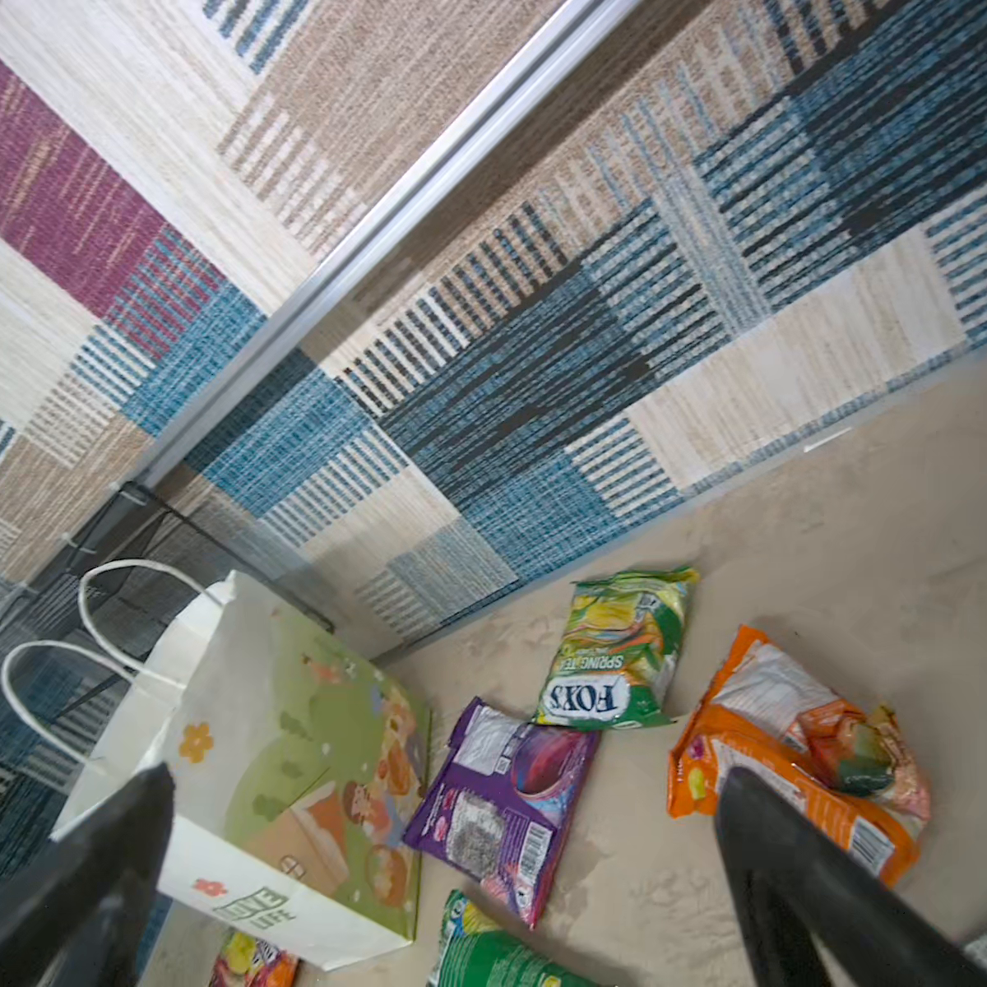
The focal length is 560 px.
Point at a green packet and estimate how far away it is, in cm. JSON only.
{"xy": [613, 663], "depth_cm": 44.3}
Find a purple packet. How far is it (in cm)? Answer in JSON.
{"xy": [493, 817], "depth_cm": 44.7}
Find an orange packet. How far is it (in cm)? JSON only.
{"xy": [877, 824], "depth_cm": 26.6}
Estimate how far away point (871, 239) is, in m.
0.436
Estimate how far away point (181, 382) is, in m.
0.585
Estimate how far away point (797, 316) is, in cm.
47.6
